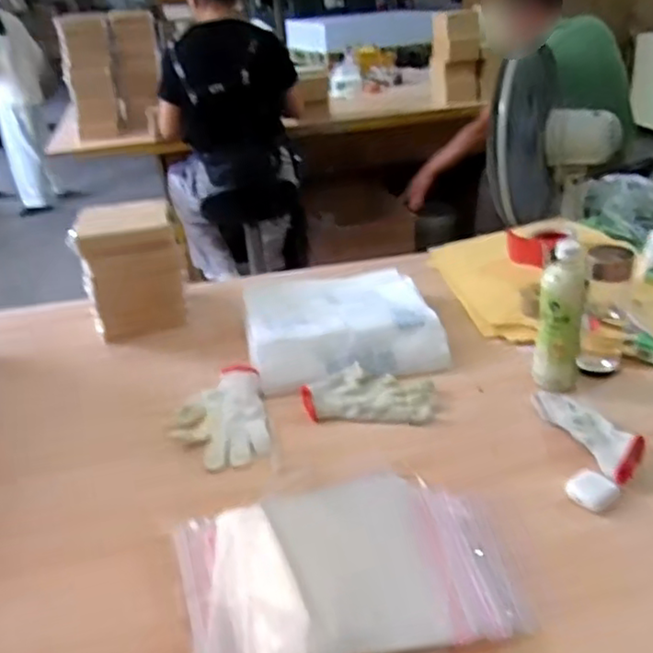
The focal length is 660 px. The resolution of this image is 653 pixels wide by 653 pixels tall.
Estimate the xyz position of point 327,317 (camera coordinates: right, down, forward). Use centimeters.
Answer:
(0.2, -1.4, 107.1)

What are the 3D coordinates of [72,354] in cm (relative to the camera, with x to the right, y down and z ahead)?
(-44.2, 4.9, 114.3)

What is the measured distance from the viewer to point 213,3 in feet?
7.023

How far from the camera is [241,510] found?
0.758 m

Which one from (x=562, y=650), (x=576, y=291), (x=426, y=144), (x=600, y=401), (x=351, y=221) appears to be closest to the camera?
(x=562, y=650)

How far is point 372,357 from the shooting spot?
101.0cm

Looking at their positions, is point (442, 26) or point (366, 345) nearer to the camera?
point (366, 345)

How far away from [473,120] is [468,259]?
4.593ft

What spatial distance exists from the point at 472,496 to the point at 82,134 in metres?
2.341

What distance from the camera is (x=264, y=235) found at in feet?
8.563

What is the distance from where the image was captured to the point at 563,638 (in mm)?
588

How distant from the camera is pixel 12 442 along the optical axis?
107.1cm

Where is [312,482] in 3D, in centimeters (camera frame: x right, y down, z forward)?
(-1.7, 19.1, 80.4)

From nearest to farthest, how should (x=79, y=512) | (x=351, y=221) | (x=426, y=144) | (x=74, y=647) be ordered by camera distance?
(x=74, y=647) → (x=79, y=512) → (x=426, y=144) → (x=351, y=221)

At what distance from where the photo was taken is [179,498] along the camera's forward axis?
0.800 m

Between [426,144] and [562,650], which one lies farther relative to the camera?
[426,144]

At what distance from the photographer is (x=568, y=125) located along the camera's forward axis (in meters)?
1.468

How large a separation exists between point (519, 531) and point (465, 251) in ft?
2.427

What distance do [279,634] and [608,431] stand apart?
0.467m

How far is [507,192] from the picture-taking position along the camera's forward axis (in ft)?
4.743

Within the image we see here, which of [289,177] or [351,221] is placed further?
[351,221]

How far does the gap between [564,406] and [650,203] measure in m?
0.636

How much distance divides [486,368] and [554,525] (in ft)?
1.081
